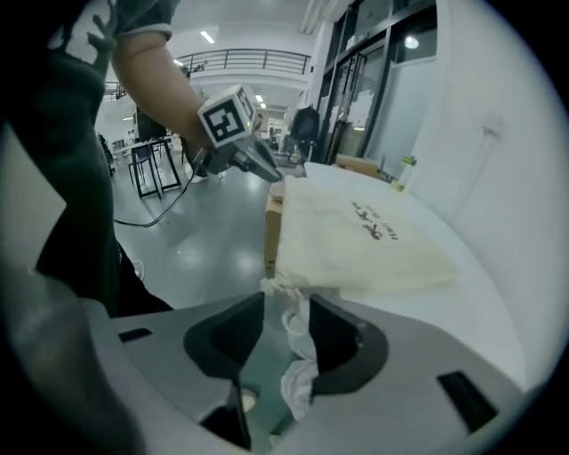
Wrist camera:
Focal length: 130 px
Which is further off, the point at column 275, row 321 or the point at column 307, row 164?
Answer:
the point at column 275, row 321
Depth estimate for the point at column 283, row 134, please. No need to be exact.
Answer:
about 381 cm
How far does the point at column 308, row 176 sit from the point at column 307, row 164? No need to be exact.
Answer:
about 19 cm
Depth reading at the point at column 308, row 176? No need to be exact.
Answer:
about 36 cm
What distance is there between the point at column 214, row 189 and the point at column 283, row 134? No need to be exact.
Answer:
about 339 cm
